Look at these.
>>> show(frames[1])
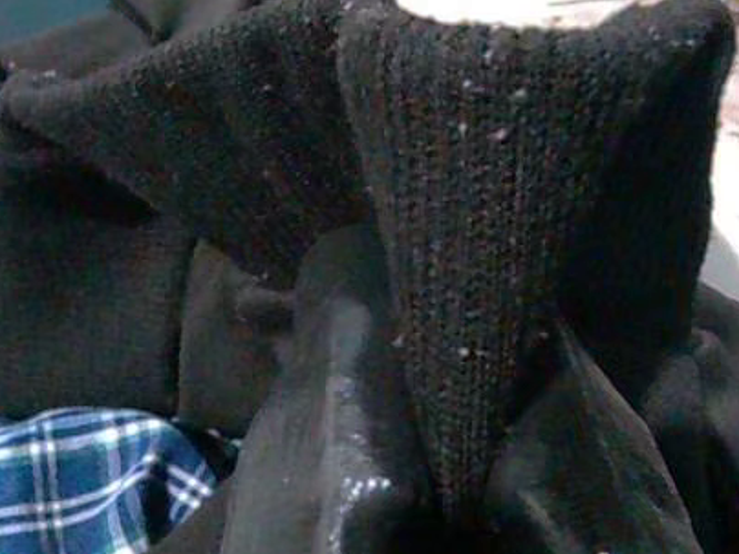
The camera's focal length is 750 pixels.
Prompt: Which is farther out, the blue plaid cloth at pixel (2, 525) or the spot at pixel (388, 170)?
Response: The blue plaid cloth at pixel (2, 525)

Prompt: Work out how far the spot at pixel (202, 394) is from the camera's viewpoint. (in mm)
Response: 167 mm

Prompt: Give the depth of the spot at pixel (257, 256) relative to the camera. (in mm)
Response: 116 mm

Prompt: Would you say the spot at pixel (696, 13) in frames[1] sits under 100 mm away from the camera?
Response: Yes

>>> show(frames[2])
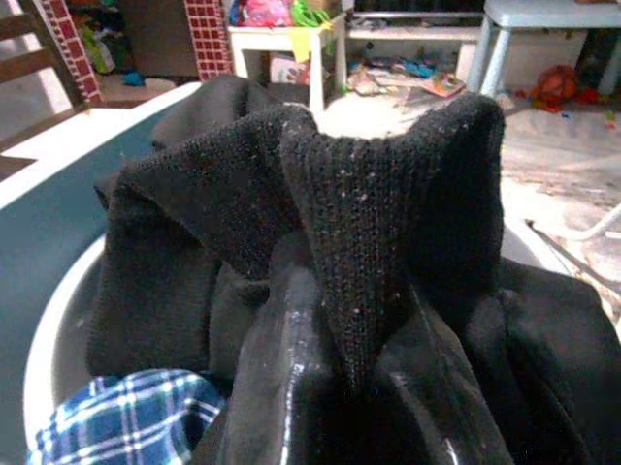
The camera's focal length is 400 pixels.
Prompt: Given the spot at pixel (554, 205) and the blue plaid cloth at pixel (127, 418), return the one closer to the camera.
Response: The blue plaid cloth at pixel (127, 418)

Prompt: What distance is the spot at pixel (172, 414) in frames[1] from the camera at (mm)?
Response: 178 mm

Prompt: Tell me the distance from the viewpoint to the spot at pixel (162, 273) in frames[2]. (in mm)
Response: 151 mm

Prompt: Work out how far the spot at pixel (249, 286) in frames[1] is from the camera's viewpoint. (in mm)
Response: 127 mm

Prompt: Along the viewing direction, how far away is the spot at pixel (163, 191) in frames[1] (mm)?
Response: 114 mm

